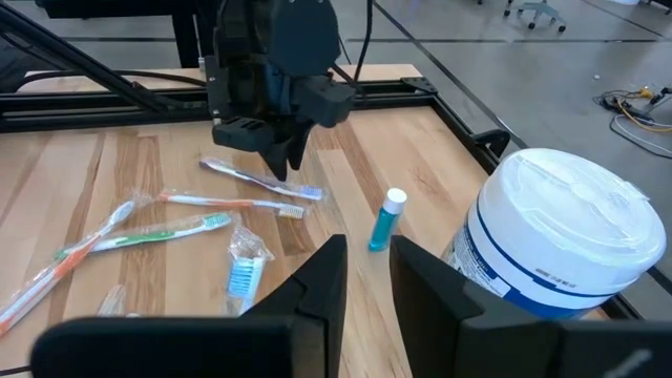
Q1. how far to the small blue bottle from the fingertips
Answer in centimetres.
A1. 28.4

